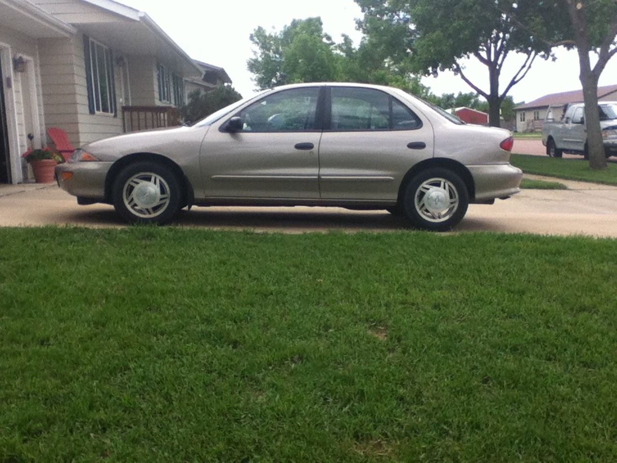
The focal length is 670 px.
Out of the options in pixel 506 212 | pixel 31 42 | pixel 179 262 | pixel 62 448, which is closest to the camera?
pixel 62 448

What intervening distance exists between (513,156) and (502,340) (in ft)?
71.3

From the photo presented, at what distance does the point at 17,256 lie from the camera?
4.91m

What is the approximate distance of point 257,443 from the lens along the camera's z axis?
2.66 meters

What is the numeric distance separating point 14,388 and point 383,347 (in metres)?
1.78

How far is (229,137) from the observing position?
22.0 feet

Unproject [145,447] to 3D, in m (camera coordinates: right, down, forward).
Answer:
(-0.64, 0.84, 2.61)

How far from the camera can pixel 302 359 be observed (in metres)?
3.33

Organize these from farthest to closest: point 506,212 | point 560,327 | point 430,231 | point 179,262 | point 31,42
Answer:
1. point 31,42
2. point 506,212
3. point 430,231
4. point 179,262
5. point 560,327

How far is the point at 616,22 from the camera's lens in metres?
17.5

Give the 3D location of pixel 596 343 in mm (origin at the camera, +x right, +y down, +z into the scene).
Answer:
(1533, 596, 3543)

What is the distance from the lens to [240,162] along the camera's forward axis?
22.0 ft

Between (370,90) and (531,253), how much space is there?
262 centimetres

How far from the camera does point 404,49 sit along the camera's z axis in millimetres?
28484

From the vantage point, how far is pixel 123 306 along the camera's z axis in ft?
12.9

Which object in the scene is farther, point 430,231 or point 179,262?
point 430,231

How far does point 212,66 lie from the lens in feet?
94.5

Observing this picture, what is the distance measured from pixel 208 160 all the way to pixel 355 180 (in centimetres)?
148

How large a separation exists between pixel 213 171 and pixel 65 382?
3.85 metres

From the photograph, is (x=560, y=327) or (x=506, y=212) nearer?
(x=560, y=327)

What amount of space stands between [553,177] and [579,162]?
5.79 meters

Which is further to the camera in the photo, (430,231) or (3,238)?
(430,231)

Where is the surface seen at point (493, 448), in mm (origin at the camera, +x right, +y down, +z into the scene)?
(739, 864, 2656)
